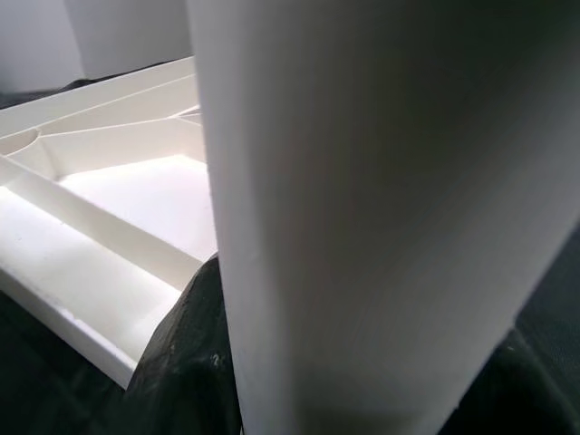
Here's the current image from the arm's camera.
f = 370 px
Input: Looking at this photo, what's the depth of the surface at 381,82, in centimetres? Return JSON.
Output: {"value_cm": 4.4}
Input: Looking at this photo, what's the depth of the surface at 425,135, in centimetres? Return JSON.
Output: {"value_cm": 4.7}
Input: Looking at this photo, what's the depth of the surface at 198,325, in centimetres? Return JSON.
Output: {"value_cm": 6.0}
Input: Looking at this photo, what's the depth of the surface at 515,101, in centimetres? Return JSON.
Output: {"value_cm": 4.6}
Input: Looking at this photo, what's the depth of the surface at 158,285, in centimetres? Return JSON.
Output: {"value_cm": 15.9}
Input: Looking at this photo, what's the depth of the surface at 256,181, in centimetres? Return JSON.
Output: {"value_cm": 5.5}
